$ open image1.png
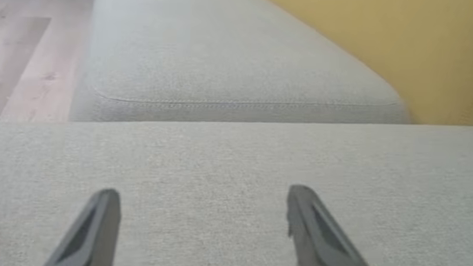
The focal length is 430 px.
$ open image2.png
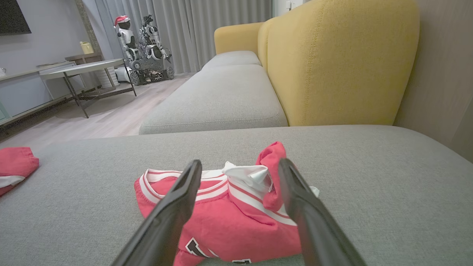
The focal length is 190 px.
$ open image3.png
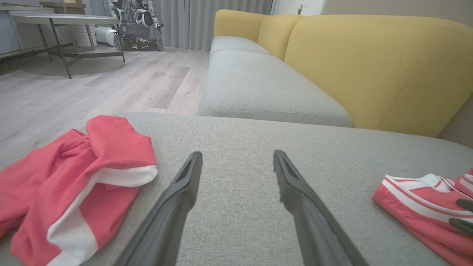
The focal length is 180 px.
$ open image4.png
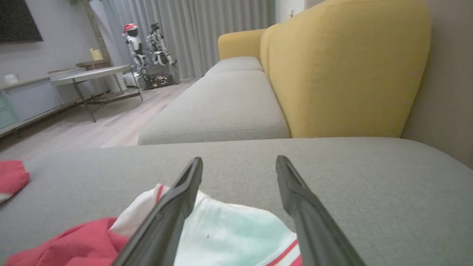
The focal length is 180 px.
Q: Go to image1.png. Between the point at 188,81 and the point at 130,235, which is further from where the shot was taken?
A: The point at 188,81
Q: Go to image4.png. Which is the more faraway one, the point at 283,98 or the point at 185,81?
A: The point at 185,81
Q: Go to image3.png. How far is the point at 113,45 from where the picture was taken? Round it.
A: 264 centimeters
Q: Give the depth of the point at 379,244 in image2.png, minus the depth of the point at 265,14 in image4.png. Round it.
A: -308 centimeters
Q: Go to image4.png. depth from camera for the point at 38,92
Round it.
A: 184 centimeters
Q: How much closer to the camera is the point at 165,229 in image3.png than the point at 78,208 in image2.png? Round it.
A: 22 centimeters
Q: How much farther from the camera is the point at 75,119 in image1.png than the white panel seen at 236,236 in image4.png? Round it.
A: 49 centimeters
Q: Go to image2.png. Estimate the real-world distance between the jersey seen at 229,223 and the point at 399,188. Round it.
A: 26 centimeters
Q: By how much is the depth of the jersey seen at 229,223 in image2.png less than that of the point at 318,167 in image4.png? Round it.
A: 13 centimeters
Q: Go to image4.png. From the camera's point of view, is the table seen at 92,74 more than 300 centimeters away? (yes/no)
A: No
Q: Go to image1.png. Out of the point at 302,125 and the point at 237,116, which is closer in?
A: The point at 302,125
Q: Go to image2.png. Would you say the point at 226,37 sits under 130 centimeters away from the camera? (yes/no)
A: No
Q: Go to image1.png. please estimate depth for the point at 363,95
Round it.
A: 72 centimeters
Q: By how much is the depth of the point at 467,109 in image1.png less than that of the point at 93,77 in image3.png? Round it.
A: 84 centimeters
